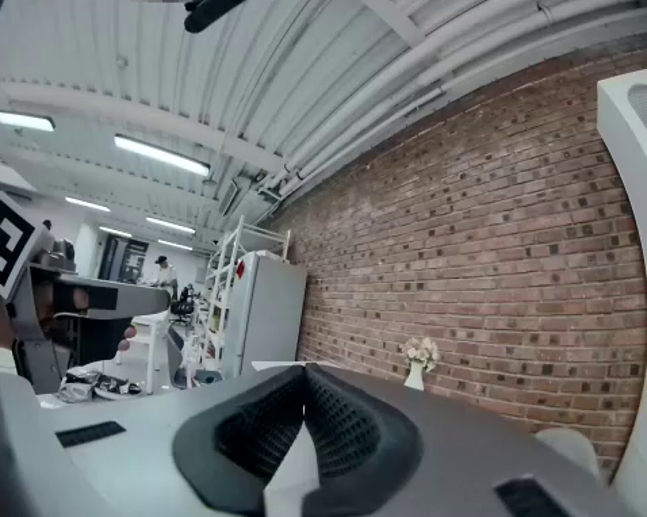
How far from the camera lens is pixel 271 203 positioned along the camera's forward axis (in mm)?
3033

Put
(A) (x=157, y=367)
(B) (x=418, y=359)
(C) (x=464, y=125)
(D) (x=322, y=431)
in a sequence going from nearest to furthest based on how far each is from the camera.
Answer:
(D) (x=322, y=431) → (B) (x=418, y=359) → (C) (x=464, y=125) → (A) (x=157, y=367)

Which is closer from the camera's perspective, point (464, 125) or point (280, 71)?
point (464, 125)

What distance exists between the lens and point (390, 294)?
4.176 ft

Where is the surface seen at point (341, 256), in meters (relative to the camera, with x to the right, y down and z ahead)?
(0.157, -0.017, 1.752)

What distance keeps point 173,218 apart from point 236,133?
13.091 feet

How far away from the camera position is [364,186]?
1738 millimetres

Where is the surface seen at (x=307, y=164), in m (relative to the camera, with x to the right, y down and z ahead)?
(-0.155, -1.004, 2.071)

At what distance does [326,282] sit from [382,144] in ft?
4.394

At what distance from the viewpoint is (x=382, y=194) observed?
60.98 inches

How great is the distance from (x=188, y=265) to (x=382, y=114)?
18.785ft

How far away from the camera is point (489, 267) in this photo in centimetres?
85.8

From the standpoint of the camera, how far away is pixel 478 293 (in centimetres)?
87.2

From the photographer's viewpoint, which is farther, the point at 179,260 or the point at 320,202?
the point at 179,260

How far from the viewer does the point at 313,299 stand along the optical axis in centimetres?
191.9

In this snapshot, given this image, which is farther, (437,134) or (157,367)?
(157,367)

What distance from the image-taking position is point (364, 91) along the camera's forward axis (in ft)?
3.990

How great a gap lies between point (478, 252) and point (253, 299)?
1.570 m

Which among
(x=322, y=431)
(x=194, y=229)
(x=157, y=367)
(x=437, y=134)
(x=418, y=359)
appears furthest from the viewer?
(x=194, y=229)

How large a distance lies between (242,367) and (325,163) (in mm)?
2050

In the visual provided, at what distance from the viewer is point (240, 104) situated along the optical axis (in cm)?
169.6

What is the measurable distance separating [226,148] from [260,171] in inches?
29.15

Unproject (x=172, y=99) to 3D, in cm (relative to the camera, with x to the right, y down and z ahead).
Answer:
(-164.5, -180.7, 159.9)
